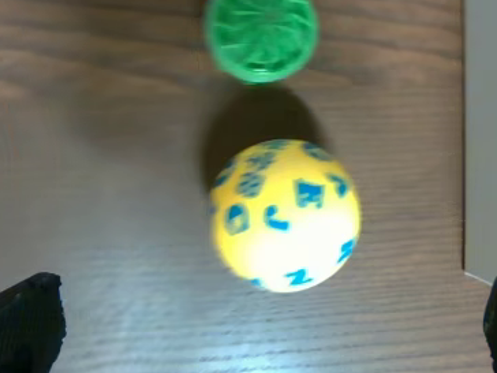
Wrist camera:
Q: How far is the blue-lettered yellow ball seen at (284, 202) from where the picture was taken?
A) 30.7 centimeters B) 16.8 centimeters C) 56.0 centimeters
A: B) 16.8 centimeters
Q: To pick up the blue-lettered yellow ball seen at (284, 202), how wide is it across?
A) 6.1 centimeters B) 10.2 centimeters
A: A) 6.1 centimeters
